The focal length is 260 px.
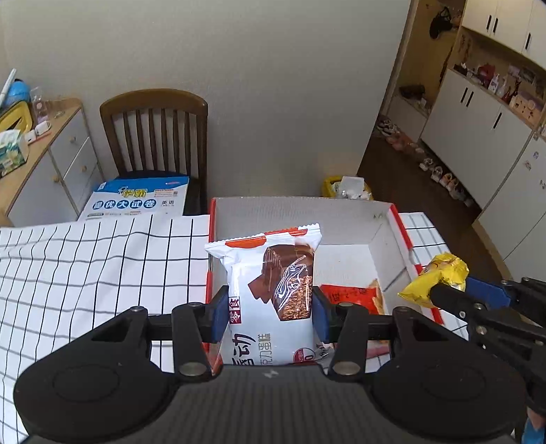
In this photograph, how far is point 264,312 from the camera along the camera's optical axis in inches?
4.95

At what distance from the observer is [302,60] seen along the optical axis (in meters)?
0.858

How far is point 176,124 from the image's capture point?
898 millimetres

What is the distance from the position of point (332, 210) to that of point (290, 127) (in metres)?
0.800

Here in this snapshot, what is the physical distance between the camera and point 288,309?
0.125m

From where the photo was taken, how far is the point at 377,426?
1.52 inches

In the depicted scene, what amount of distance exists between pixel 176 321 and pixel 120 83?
102.0 cm

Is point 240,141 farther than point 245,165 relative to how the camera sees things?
No

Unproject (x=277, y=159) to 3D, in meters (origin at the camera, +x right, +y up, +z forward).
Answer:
(0.022, 0.292, 1.202)

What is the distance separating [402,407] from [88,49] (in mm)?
1111

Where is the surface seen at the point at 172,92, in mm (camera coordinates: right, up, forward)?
(-347, 453, 790)

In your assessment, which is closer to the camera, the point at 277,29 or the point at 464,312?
the point at 464,312

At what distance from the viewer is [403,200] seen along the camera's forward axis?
180.3 cm

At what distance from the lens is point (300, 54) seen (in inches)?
33.02

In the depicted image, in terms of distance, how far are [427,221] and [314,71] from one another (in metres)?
0.720

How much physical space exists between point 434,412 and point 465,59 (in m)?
2.718

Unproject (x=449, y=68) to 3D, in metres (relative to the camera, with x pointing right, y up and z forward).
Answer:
(1.561, 1.368, 1.622)

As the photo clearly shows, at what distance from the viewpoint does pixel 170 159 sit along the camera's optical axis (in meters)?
1.011

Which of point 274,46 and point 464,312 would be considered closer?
point 464,312

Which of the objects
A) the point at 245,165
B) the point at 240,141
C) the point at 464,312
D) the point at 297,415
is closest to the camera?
the point at 297,415

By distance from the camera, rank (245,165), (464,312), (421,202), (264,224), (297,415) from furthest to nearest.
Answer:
1. (421,202)
2. (245,165)
3. (264,224)
4. (464,312)
5. (297,415)

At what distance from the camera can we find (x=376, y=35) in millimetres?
794
